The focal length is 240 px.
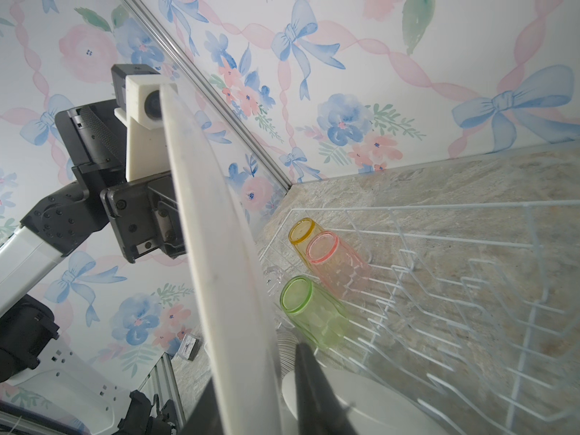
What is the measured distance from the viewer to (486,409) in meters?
0.271

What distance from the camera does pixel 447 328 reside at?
1.110ft

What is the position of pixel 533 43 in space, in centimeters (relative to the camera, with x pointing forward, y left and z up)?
(36.3, -32.6, 22.0)

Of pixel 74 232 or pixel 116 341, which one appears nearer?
pixel 74 232

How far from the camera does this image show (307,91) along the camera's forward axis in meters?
0.626

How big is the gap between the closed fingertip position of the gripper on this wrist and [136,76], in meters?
0.187

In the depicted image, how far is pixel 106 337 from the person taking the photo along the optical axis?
26.74 inches

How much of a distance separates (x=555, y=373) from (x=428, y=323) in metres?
0.115

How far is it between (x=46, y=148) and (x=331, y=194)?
775 millimetres

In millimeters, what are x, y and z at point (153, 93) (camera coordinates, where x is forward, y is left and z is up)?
(166, 98, 83)

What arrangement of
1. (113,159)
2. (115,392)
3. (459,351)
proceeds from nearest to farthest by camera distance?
(113,159)
(459,351)
(115,392)

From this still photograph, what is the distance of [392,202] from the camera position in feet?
1.802

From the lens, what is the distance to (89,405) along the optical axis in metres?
0.393

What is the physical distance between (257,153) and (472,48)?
26.62 inches

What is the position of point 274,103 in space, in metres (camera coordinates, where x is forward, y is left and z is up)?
(0.724, 0.050, 0.317)

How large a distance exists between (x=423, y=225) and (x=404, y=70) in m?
0.270

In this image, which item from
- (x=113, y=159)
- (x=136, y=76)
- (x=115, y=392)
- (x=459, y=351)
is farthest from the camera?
(x=115, y=392)

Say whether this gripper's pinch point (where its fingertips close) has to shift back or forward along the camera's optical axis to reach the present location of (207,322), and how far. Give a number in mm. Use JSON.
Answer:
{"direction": "back", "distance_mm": 39}

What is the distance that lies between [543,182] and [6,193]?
3.511 ft

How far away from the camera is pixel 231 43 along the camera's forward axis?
0.645m

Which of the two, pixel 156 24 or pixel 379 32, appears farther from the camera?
pixel 156 24

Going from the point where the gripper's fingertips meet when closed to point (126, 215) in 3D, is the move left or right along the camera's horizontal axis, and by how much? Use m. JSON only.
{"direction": "left", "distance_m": 0.125}

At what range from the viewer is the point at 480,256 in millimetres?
371

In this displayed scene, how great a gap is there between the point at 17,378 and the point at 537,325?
0.683 meters

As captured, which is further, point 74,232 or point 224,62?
point 224,62

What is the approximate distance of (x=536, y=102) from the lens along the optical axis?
40.8cm

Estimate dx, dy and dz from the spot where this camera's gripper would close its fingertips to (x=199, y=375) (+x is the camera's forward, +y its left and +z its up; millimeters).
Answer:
(498, 218, -320)
